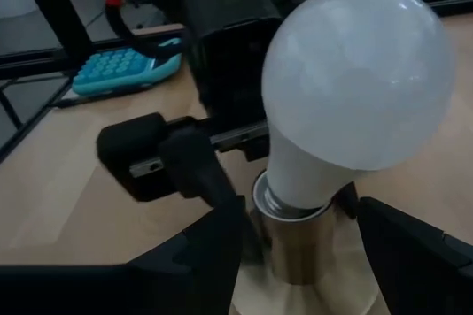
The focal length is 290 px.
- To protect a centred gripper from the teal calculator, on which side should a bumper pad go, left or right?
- Left
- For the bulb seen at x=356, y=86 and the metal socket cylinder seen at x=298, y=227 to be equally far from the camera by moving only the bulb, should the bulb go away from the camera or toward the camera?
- Away from the camera
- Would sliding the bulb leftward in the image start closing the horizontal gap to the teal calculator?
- Yes
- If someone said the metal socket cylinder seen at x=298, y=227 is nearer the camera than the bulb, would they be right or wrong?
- Wrong
